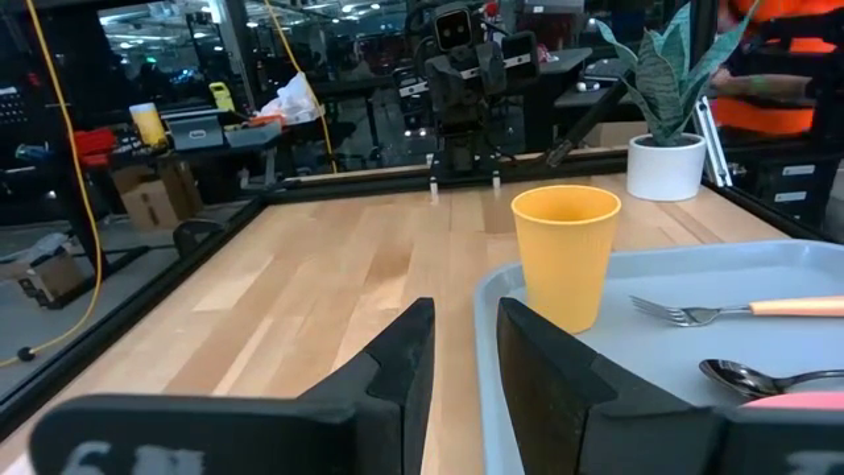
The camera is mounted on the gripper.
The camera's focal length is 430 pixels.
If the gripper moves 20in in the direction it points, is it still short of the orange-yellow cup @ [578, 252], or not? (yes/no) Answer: No
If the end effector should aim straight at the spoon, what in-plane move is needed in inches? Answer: right by 8.5, down by 5.4
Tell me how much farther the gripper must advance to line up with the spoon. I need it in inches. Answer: 5.7
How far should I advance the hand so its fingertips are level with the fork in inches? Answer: 8.6
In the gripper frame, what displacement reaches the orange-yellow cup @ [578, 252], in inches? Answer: right by 4.2, down by 2.5, forward by 8.2
